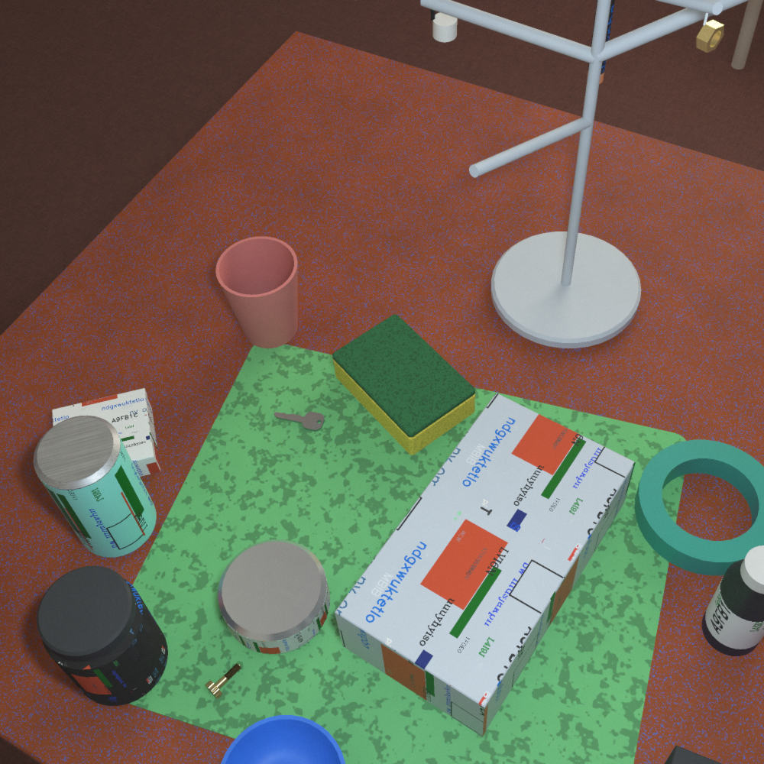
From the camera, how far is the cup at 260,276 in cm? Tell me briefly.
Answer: Depth: 94.8cm.
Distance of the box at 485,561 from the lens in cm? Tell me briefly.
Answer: I'd say 73.5cm.
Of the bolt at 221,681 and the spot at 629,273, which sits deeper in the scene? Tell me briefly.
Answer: The spot at 629,273 is more distant.
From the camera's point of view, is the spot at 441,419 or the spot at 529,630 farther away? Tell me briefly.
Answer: The farther one is the spot at 441,419.
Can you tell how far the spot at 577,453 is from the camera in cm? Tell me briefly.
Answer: The camera is 78.5cm from the spot at 577,453.
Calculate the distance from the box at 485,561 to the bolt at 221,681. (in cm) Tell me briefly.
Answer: The distance is about 22.0cm.
